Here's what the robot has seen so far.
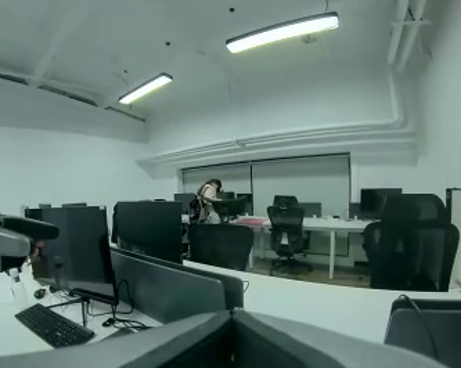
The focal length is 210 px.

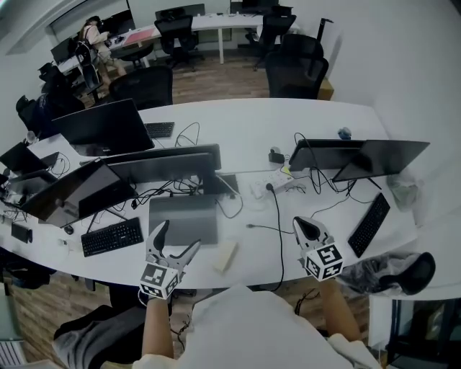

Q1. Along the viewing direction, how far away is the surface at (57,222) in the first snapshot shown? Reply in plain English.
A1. Approximately 0.72 m.

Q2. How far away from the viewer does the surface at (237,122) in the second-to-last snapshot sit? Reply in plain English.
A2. Its depth is about 3.89 m.

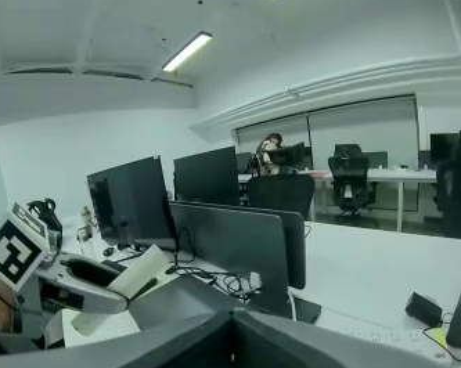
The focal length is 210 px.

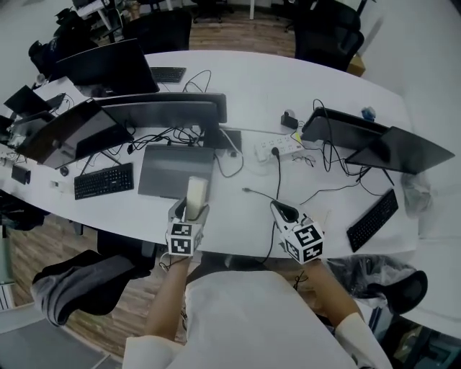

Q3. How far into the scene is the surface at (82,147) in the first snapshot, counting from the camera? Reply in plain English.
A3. 3.85 m from the camera.

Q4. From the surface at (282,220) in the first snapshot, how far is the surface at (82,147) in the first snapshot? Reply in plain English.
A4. The distance is about 4.14 m.

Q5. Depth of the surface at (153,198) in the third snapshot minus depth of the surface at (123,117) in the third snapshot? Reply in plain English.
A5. Roughly -3.39 m.

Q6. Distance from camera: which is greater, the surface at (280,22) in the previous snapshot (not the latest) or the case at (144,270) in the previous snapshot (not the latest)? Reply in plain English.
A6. I think the surface at (280,22) in the previous snapshot (not the latest).

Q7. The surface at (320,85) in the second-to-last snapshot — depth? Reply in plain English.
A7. Estimated at 2.80 m.

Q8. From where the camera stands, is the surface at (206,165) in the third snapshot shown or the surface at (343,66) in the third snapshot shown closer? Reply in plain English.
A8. The surface at (206,165) in the third snapshot shown, I think.

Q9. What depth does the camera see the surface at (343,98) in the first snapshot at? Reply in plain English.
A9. Its depth is about 2.93 m.

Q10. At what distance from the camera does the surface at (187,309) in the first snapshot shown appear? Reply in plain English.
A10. Somewhere near 0.59 m.

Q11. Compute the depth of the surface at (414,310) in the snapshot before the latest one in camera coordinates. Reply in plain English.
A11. About 0.35 m from the camera.

